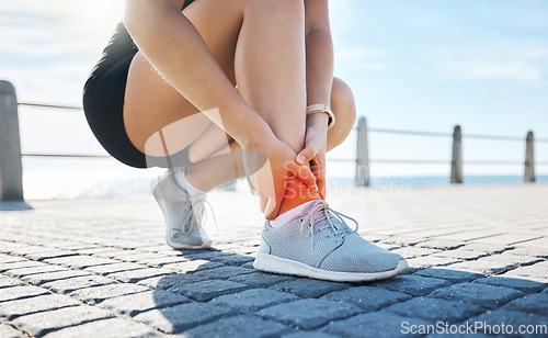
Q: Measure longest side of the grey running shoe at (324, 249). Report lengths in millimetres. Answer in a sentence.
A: The true length of the grey running shoe at (324, 249), not its pixel size, is 245 mm.
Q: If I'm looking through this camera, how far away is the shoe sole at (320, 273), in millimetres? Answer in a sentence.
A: The camera sees the shoe sole at (320, 273) at a depth of 1167 mm.
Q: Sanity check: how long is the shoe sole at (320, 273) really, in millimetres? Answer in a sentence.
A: In the real world, the longest dimension of the shoe sole at (320, 273) is about 255 mm.
